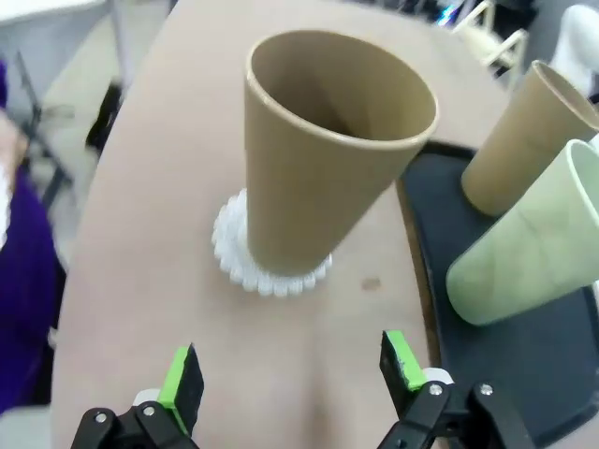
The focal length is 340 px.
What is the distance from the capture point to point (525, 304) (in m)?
0.19

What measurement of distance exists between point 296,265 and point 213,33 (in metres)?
0.35

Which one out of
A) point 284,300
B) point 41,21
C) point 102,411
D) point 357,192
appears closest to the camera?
point 102,411

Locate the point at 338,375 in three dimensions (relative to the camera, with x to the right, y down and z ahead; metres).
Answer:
(0.030, 0.100, 0.219)

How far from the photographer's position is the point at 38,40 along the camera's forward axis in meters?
1.60

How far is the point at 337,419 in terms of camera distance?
20.4 cm

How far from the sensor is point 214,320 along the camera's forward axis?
22.0cm

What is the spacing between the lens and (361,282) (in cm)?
25.7

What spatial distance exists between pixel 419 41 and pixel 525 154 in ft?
1.28

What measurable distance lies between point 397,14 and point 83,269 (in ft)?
2.28

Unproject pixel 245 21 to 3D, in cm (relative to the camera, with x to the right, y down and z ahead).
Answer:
(-7.1, -30.4, 42.5)

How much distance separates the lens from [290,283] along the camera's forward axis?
24.2 centimetres

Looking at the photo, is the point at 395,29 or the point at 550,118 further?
the point at 395,29

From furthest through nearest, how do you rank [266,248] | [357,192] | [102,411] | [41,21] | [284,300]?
[41,21]
[284,300]
[266,248]
[357,192]
[102,411]

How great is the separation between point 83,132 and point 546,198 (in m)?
1.68

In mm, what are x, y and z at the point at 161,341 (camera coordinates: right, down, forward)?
(-88, 73, 204)

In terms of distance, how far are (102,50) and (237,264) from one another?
2138mm

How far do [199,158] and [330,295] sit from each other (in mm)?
159

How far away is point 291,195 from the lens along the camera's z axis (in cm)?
14.0

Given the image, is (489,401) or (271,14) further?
(271,14)

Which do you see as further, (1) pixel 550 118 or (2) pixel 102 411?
(1) pixel 550 118

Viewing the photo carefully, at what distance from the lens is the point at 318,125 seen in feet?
0.64

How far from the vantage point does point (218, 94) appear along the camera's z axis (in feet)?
1.08
